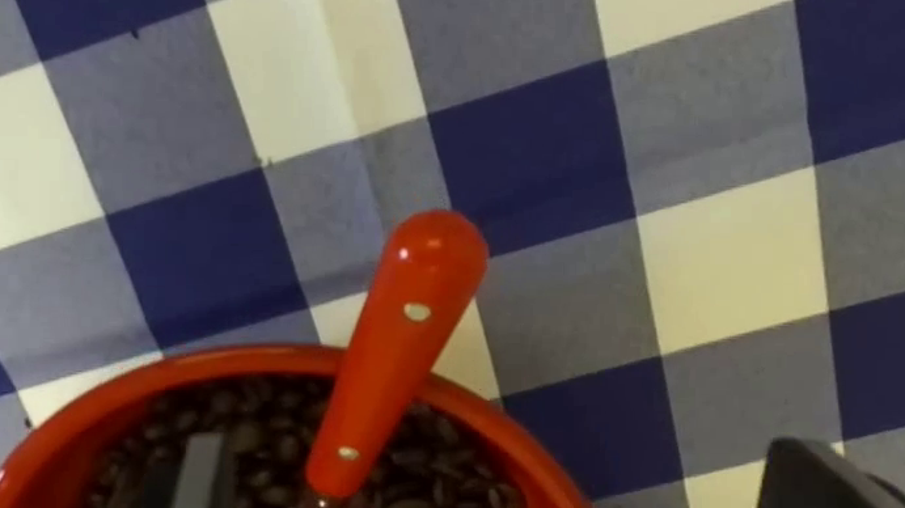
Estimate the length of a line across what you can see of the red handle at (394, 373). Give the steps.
Actual size ≈ 1.6 cm
Endpoints: (346, 351), (421, 386)
Size in pixels = √((421 − 346)² + (386 − 351)²) = 83 px
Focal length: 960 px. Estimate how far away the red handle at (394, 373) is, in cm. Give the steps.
Distance = focal length × actual size ÷ size in pixels = 960 × 1.6 ÷ 83 = 18.5 cm
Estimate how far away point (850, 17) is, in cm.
22.9
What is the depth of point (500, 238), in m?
0.255
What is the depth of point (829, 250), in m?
0.252
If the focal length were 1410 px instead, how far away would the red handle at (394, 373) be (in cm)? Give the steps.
Distance = focal length × actual size ÷ size in pixels = 1410 × 1.6 ÷ 83 = 27.2 cm
